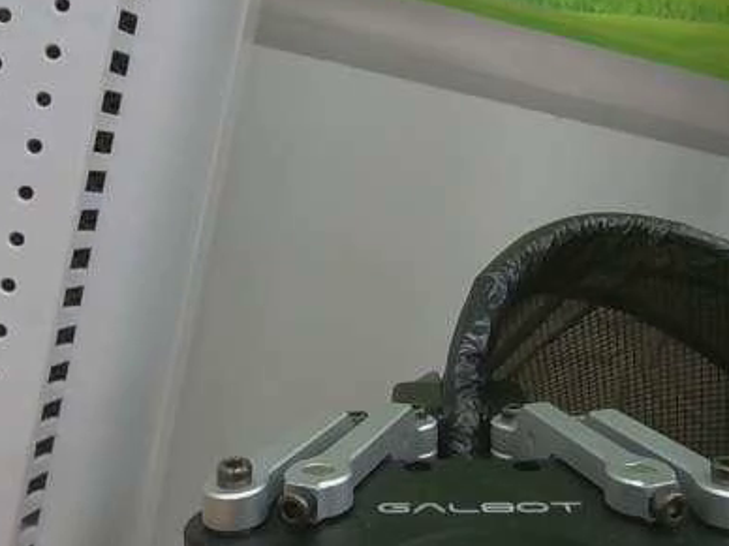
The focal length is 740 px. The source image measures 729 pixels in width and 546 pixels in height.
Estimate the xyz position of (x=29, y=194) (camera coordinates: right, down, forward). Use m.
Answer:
(-0.116, -0.028, 0.263)

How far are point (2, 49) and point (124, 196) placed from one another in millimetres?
62

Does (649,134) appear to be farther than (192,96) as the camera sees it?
Yes

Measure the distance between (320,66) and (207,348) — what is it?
0.319m

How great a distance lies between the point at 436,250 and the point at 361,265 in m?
0.084

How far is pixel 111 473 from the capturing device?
0.296m

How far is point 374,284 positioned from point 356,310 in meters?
0.035

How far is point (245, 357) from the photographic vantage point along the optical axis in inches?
31.84

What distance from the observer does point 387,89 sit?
2.548ft

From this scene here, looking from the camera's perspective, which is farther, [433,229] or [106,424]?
[433,229]

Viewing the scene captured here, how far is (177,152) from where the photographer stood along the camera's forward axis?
28.1cm

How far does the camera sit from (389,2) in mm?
762

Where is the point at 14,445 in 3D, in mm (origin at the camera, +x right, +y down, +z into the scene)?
(-123, 60, 273)

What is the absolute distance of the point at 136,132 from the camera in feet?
0.880

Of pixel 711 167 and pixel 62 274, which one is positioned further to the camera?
pixel 711 167

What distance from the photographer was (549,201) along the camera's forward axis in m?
0.813

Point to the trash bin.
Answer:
(697,364)

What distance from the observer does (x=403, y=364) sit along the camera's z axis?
0.825m
